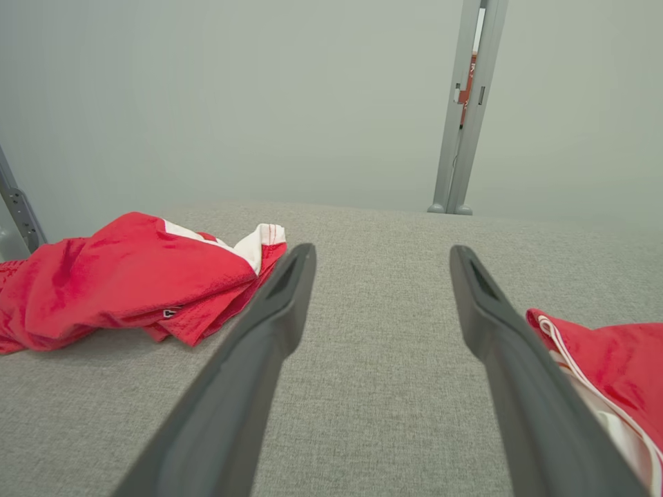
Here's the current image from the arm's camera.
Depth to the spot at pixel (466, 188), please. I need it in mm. 739mm
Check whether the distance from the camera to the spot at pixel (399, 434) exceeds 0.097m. Yes
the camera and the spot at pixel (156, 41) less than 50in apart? Yes
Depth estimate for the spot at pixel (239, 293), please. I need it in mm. 274mm
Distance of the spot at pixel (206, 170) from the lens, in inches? 30.7in
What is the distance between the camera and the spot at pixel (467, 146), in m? 0.688m
